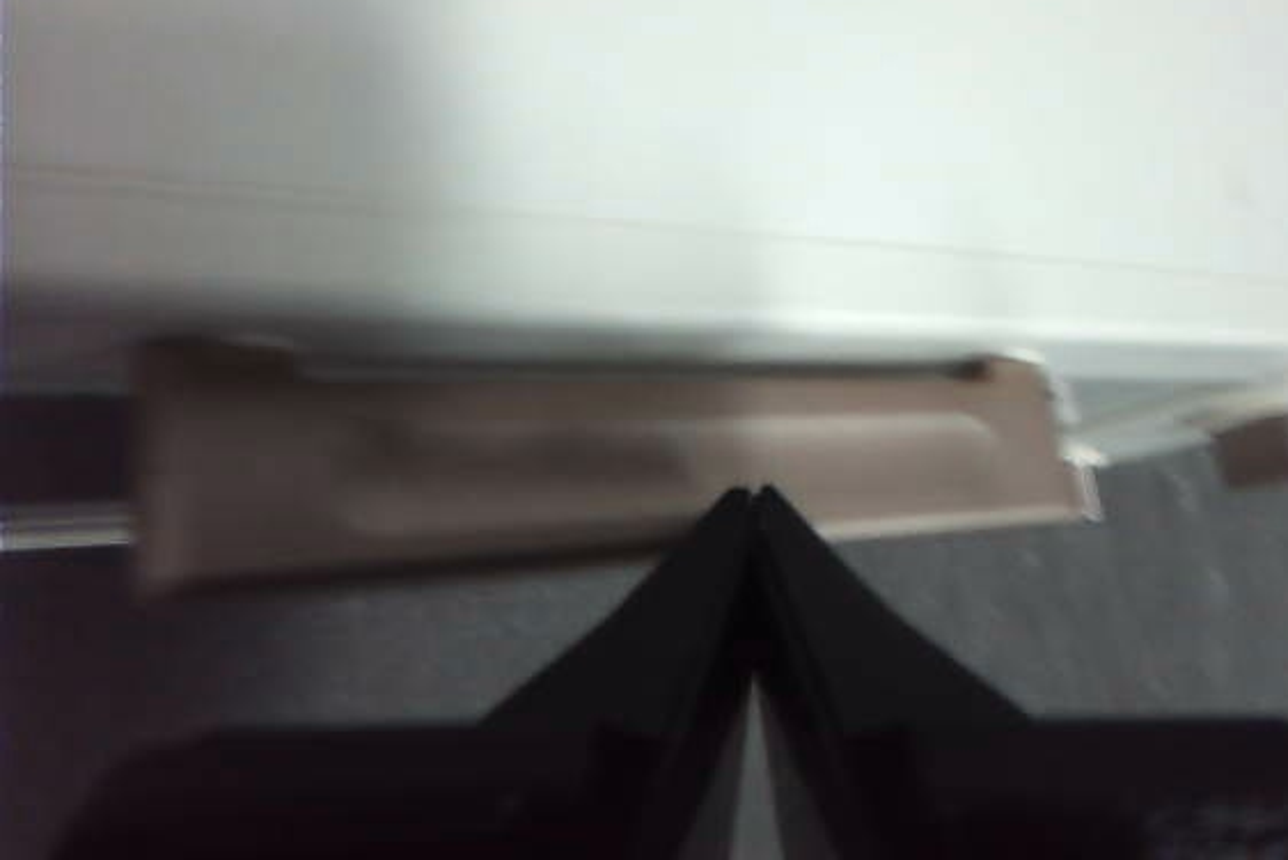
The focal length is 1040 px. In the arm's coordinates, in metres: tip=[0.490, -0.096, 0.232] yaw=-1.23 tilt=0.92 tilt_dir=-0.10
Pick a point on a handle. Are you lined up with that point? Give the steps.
Handle: pixel (599, 478)
Spot straight below the gripper: (385, 710)
Offset right in the picture ≈ -0.015 m (measured parallel to the ground, though from here the point appears right of the landing spot)
Offset up in the picture ≈ 0.013 m
Picture right, in the arm's axes = (cos(yaw), sin(yaw)) = (cos(-1.23), sin(-1.23)) = (0.334, -0.942)
Picture up, in the arm's axes = (-sin(yaw), cos(yaw)) = (0.942, 0.334)
Move = offset right × picture right + offset up × picture up = -0.015 × (0.334, -0.942) + 0.013 × (0.942, 0.334) = (0.007, 0.018) m
Goal = tip + move = (0.490, -0.096) + (0.007, 0.018) = (0.497, -0.078) m
Distance to move = √(0.007² + 0.018²) = 0.019 m
Lined up (within 0.02 m)? 0.019 < 0.02, so yes
